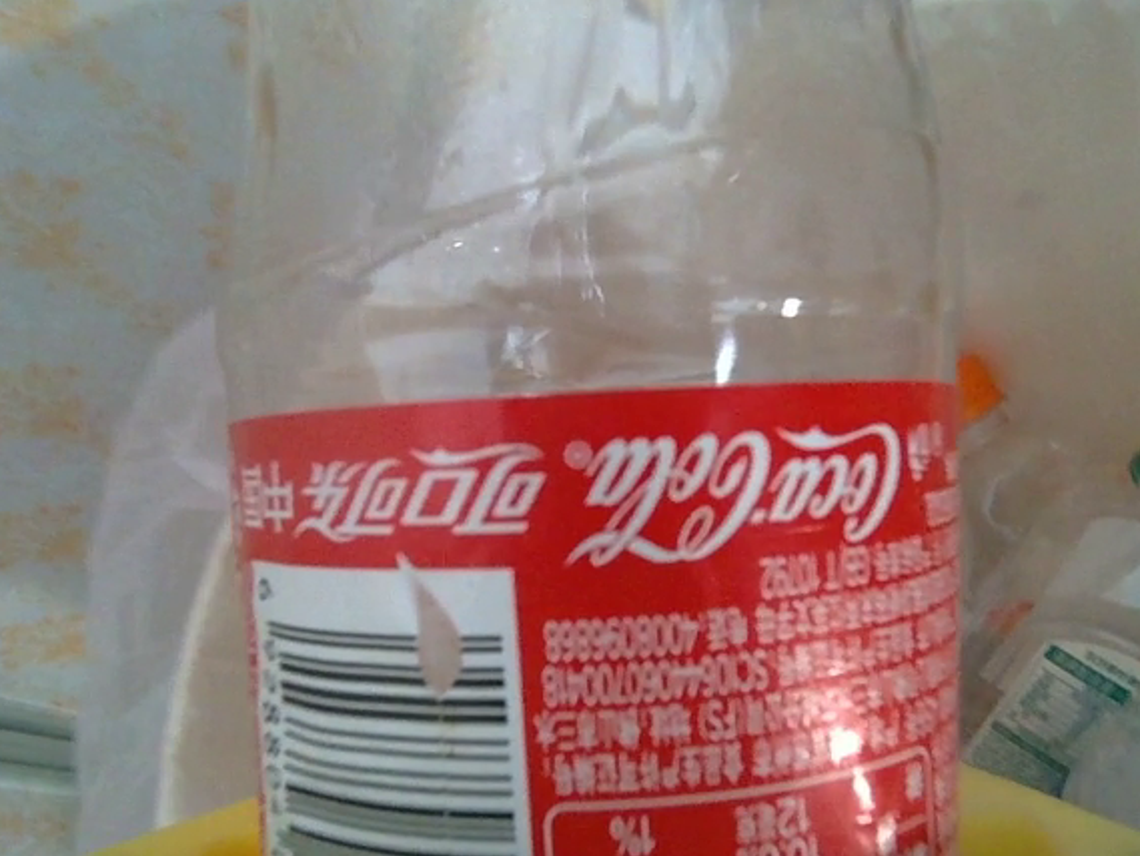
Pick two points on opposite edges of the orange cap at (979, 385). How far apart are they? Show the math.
Real size ≈ 1.9 cm
Endpoints: (975, 354), (983, 415)
Size in the image = sqrt((983 - 975)^2 + (415 - 354)^2) = 62 px
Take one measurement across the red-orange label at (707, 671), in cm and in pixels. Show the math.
Real size ≈ 5.2 cm
Endpoints: (259, 671), (954, 671)
Size in the image = 954 - 259 = 695 px
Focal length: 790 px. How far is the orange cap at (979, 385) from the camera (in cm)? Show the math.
Distance from the camera = focal length * real size / size in the image = 790 * 1.9 / 62 = 24.2 cm
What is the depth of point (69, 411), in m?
0.395
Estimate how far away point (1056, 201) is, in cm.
18.6
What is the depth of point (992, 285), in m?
0.218
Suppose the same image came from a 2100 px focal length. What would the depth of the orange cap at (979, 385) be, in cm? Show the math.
Distance from the camera = focal length * real size / size in the image = 2100 * 1.9 / 62 = 64.4 cm
